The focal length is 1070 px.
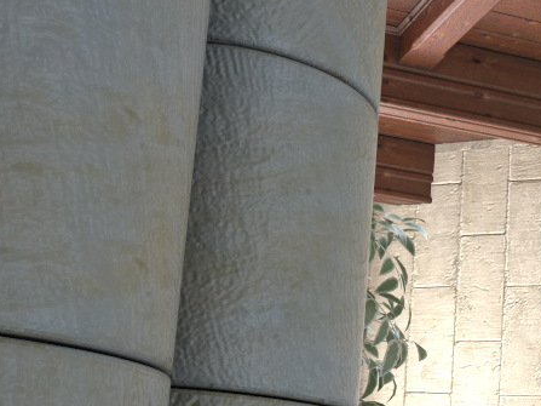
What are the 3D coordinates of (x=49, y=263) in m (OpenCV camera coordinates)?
(-0.10, 0.03, 0.52)

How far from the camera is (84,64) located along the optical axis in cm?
55

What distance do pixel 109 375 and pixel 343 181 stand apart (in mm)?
280

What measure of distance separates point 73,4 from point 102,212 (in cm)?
10

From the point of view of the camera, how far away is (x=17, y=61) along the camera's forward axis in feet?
1.75

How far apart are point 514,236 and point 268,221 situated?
5.99 metres

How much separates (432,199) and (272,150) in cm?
623

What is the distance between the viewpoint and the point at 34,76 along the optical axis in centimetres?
53

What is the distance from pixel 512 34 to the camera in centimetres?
532

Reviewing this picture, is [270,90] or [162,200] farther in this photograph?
[270,90]

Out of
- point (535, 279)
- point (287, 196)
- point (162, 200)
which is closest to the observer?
point (162, 200)

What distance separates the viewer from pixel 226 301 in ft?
2.28

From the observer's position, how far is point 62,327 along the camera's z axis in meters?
0.52

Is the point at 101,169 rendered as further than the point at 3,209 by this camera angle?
Yes

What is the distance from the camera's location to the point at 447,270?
6680 mm

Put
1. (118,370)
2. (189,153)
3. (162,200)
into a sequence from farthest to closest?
(189,153)
(162,200)
(118,370)

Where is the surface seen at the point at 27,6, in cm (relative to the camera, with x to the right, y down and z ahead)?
(-12, -9, 54)

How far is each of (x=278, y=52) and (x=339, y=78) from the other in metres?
0.05

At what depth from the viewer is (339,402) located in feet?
2.41

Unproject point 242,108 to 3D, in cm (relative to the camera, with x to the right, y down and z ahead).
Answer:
(-2, -6, 73)

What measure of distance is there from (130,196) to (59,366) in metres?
0.10

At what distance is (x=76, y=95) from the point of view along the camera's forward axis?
54cm

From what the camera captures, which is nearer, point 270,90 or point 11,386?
point 11,386
